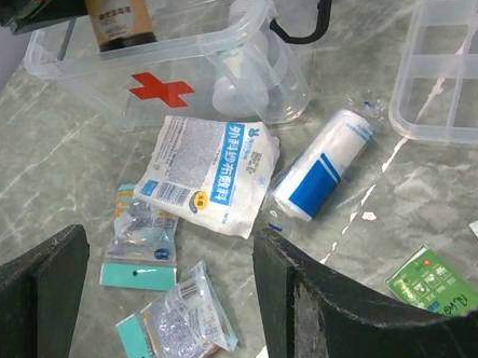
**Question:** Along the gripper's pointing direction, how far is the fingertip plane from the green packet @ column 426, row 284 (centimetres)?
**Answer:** around 2.9 cm

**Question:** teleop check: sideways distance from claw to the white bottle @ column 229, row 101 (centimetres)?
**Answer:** right: 3.8 cm

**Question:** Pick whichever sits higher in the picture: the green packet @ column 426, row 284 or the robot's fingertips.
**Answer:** the robot's fingertips

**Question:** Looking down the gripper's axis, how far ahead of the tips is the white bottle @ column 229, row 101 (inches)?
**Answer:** around 7.7 in

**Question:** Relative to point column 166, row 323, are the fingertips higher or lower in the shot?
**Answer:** higher

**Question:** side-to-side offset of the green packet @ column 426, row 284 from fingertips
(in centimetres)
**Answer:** right: 14.2 cm

